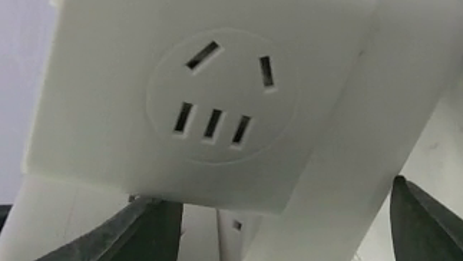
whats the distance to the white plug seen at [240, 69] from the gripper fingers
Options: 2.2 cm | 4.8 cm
4.8 cm
